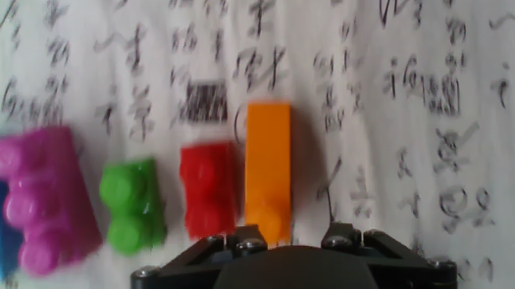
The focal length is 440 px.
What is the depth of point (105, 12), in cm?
34.0
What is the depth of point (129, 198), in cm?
30.6
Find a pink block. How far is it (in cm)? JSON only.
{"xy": [42, 196], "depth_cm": 28.7}
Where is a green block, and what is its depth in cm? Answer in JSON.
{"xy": [132, 206], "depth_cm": 30.7}
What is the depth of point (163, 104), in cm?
34.3
